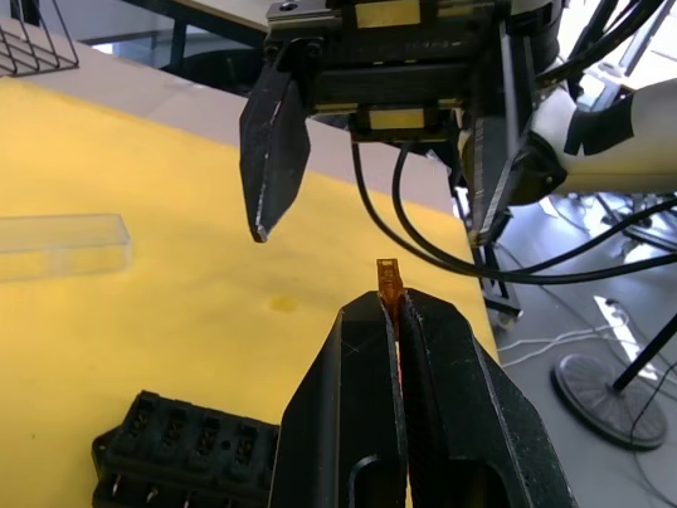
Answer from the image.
Between the small tan fuse seen at (386, 276) and the spot at pixel (166, 330), how far is it?
A: 22 centimetres B: 41 centimetres C: 76 centimetres D: 12 centimetres
A
Is the small tan fuse seen at (386, 276) further back in the scene than the spot at pixel (27, 77)?
A: No B: Yes
A
Of the spot at pixel (579, 185) and the spot at pixel (150, 457), which is a longer way from the camera?
A: the spot at pixel (579, 185) B: the spot at pixel (150, 457)
A
Depth reading at the spot at pixel (96, 356)?
A: 53 centimetres B: 26 centimetres
B
What's the distance to the spot at pixel (282, 108) from the camera position?
A: 16 centimetres B: 22 centimetres C: 31 centimetres D: 43 centimetres
A
Camera-to-spot at pixel (456, 28) range?
A: 5 centimetres B: 7 centimetres C: 15 centimetres D: 10 centimetres
C
Quick one: depth of the spot at pixel (166, 330)?
A: 12 centimetres B: 7 centimetres C: 29 centimetres D: 18 centimetres
C
